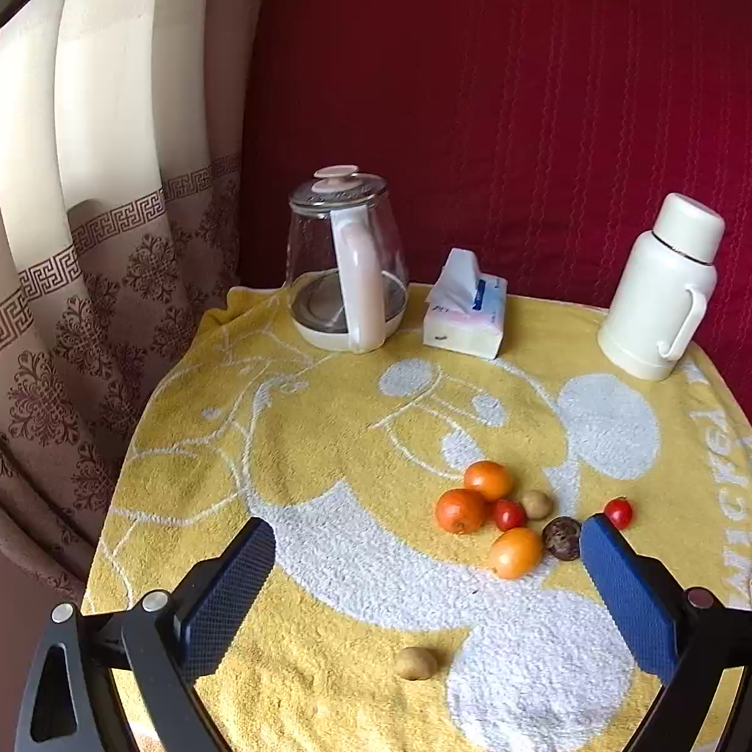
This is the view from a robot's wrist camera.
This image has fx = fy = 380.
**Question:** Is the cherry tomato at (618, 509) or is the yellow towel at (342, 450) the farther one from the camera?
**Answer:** The yellow towel.

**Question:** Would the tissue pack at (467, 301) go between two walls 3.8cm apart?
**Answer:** No.

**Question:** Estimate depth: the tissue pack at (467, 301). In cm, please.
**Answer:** 45.4cm.

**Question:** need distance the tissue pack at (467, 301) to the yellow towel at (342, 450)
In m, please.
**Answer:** 0.235m.

